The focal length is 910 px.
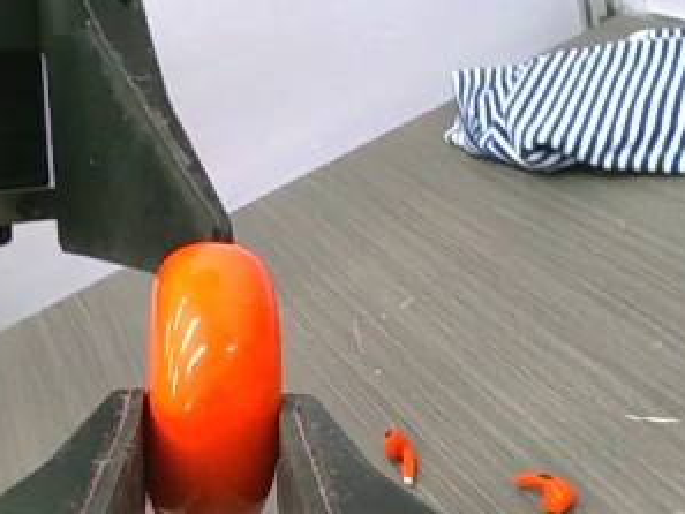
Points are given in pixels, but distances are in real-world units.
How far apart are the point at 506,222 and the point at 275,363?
0.53 m

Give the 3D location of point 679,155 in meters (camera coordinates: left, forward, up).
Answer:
(-0.221, 0.635, 0.066)

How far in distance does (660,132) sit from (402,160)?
0.21 meters

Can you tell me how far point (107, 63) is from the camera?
195 mm

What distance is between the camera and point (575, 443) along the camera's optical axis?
462 mm

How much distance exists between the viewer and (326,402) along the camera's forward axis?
54.3 centimetres

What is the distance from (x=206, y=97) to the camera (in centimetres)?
80.3

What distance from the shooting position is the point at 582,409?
1.576 feet

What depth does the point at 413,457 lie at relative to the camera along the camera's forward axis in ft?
1.57

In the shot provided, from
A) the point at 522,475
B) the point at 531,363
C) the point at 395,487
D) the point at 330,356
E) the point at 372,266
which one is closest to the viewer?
the point at 395,487

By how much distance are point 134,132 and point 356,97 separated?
0.69 meters

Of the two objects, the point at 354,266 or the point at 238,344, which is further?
the point at 354,266

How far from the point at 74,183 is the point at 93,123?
0.02 m

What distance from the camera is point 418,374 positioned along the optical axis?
0.54 meters

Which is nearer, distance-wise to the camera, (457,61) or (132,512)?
(132,512)

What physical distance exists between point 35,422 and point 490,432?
31.9cm

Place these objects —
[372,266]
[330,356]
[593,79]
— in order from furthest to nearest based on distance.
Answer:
1. [593,79]
2. [372,266]
3. [330,356]

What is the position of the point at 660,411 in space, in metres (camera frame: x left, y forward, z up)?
(-0.155, 0.465, -0.077)

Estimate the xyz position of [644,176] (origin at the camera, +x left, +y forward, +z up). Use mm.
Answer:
(-202, 647, 54)

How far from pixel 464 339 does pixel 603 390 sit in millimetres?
94

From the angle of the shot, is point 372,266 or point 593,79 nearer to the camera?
point 372,266

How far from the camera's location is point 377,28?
84.9 centimetres

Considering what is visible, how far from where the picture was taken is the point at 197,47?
2.566ft
